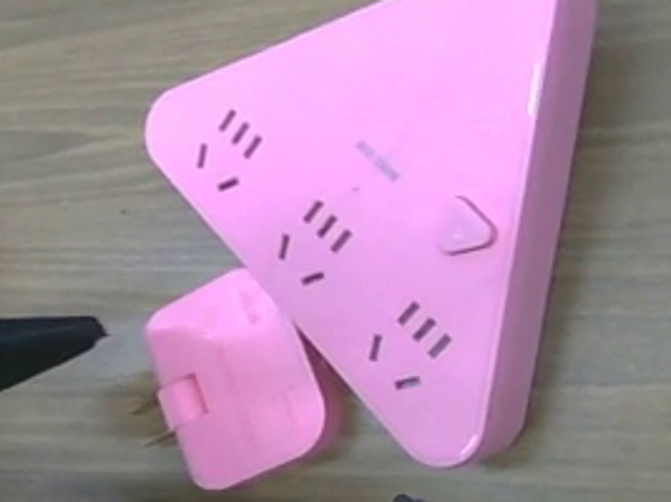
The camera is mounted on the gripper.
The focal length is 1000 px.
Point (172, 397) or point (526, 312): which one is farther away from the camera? Point (172, 397).
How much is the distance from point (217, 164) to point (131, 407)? 3.9 inches.
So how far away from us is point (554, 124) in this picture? 10.5 inches.
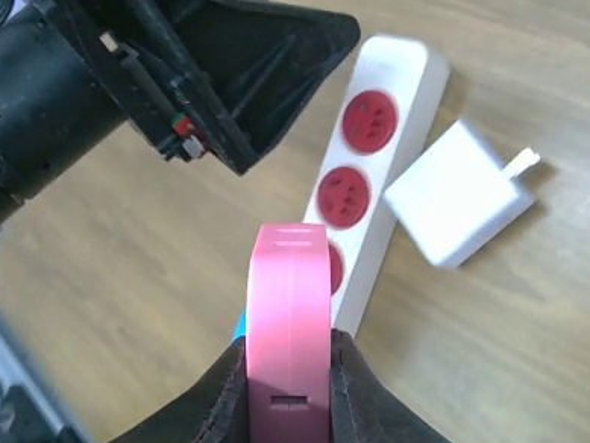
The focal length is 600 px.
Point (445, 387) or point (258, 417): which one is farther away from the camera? Point (445, 387).
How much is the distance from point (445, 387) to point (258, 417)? 9.2 inches.
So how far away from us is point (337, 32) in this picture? 10.2 inches.
